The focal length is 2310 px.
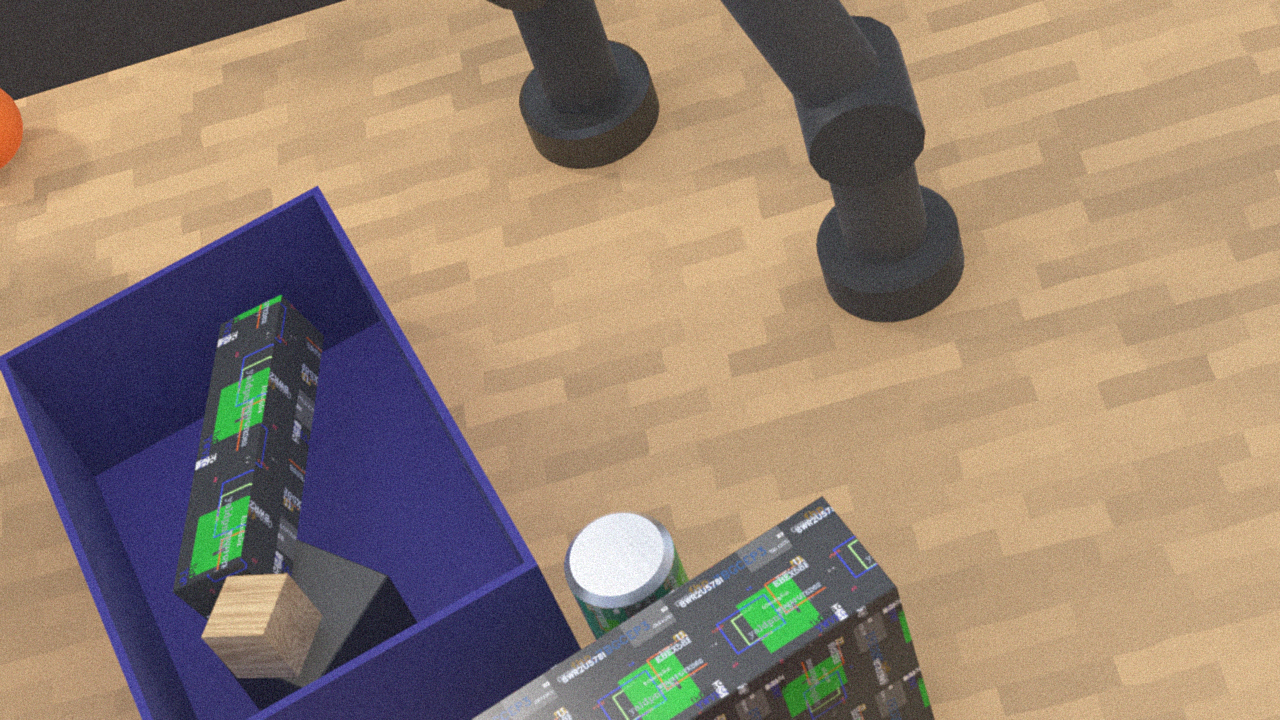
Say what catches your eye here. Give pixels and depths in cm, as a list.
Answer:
- box (250, 453): 119.6 cm

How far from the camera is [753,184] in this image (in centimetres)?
137.5

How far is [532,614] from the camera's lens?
1127 millimetres

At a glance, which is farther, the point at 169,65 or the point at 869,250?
the point at 169,65

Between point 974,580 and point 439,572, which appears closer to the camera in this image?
point 974,580

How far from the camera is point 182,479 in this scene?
4.393 ft

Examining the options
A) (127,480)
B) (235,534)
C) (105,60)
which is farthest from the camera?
(105,60)

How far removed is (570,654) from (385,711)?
10.0 centimetres

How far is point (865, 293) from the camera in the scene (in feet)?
4.16

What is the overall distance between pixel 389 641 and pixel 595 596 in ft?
0.34

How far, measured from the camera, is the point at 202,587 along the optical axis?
1.16 meters

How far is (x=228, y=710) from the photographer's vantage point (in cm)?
123.6

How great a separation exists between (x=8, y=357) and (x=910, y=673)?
0.53m

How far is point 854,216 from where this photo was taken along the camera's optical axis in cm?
124.3

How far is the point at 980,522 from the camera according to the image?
1199 mm

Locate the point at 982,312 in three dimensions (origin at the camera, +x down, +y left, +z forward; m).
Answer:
(-0.026, -0.190, 1.279)

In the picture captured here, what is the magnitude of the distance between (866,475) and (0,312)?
0.58 metres

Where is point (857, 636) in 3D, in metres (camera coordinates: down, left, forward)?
(0.122, -0.096, 1.024)
